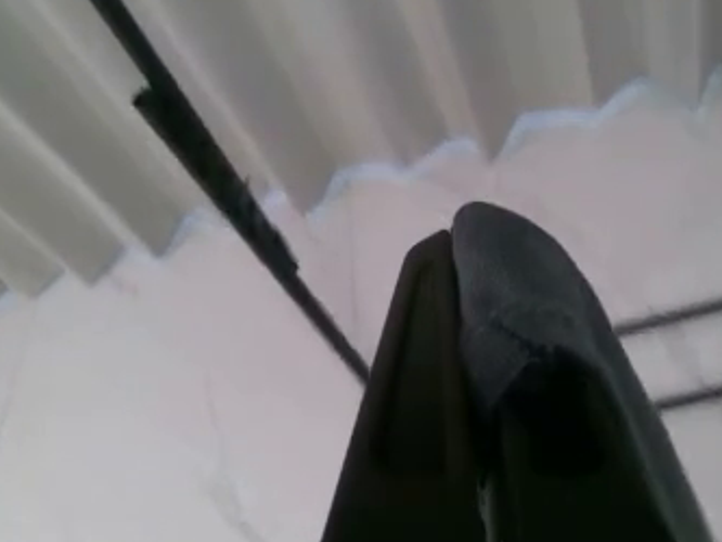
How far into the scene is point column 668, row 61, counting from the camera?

1.32m

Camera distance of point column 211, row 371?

1.39m

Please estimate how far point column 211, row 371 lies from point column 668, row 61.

1.07m

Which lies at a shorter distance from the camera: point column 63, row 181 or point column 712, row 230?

Point column 712, row 230

